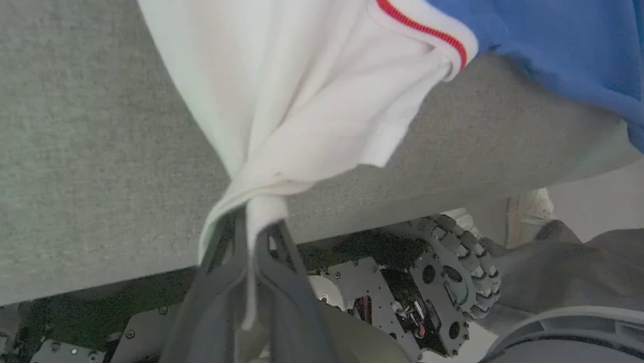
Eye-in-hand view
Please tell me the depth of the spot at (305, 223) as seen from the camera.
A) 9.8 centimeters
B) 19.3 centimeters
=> B
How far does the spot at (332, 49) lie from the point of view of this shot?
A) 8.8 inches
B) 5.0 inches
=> B
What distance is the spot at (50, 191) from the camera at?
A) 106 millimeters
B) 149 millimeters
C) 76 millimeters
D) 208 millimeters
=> A
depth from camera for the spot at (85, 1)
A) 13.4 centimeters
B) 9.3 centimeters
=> B
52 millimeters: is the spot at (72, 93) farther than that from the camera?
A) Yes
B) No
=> A
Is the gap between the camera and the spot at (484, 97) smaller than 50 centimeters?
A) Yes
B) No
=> A
